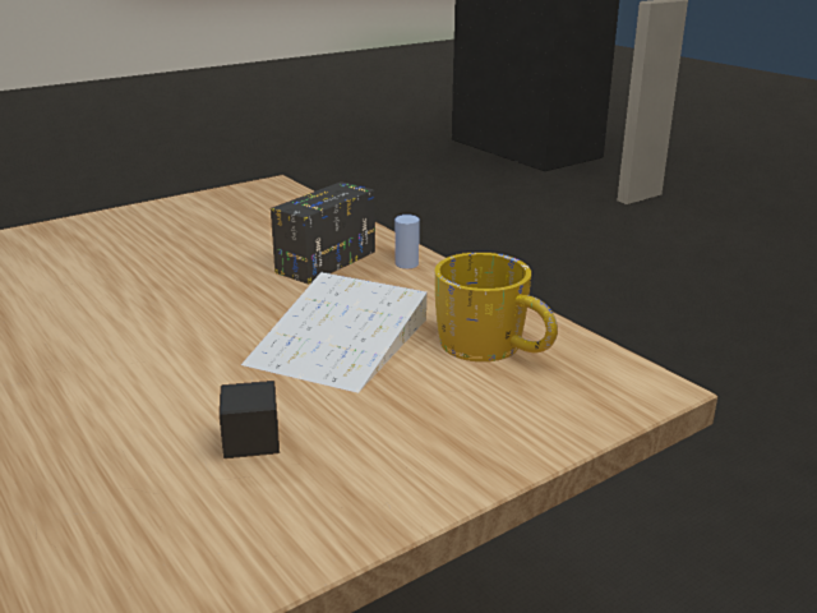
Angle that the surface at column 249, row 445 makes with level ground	90°
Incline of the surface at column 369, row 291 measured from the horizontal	11°
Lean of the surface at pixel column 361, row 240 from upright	0°
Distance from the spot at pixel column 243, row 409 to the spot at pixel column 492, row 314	22.6 centimetres
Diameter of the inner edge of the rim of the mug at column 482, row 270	7.4 centimetres
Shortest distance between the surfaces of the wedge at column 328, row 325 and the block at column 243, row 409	6.5 centimetres
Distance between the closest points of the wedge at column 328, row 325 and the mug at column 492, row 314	2.2 centimetres
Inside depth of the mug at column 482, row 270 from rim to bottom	6.8 centimetres
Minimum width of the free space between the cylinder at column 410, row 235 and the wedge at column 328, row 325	10.1 centimetres
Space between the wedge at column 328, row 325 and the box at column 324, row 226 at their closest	3.8 centimetres
